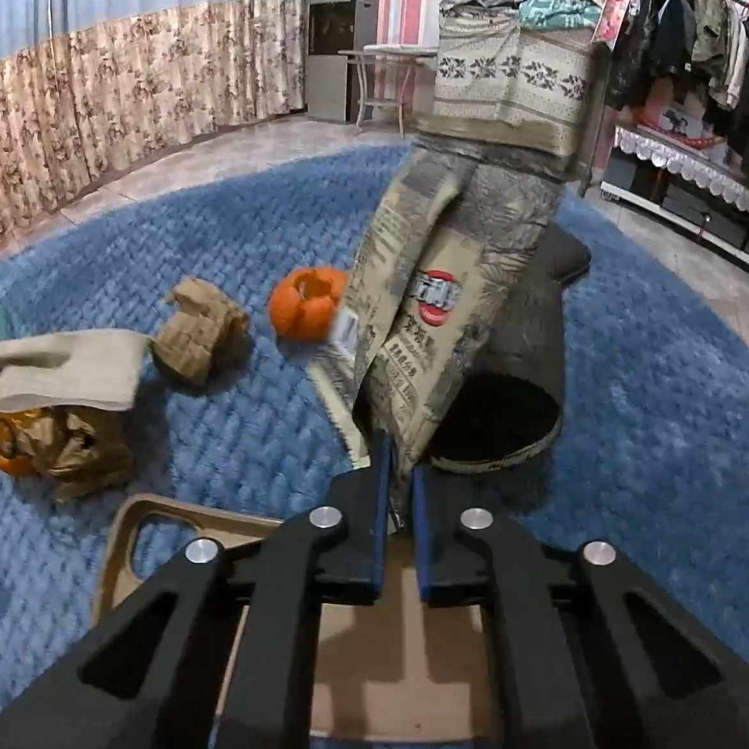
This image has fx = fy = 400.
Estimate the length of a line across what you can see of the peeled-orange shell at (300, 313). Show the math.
Real size ≈ 4.0 cm
Endpoints: (292, 340), (316, 266)
Size in the image = √((316 - 292)² + (340 - 266)²) = 78 px
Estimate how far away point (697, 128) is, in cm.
146.8
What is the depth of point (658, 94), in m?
1.482
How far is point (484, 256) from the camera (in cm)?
9.3
